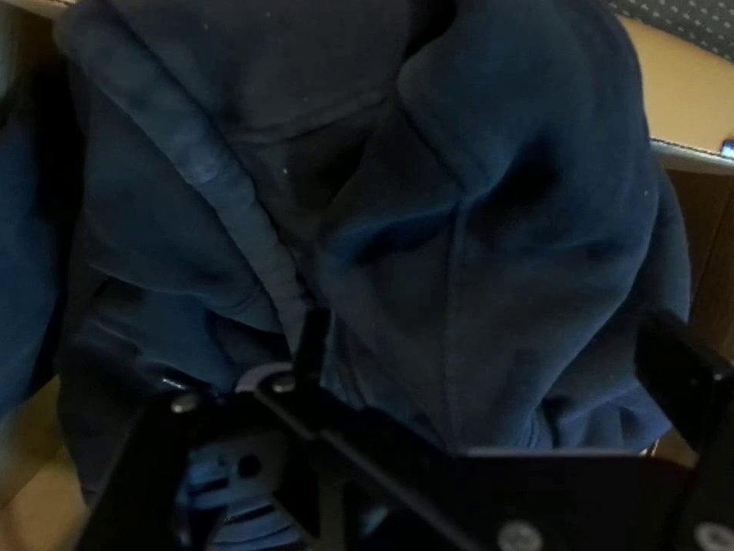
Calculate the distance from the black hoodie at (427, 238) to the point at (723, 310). 16.6 cm.
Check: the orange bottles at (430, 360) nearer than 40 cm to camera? Not visible.
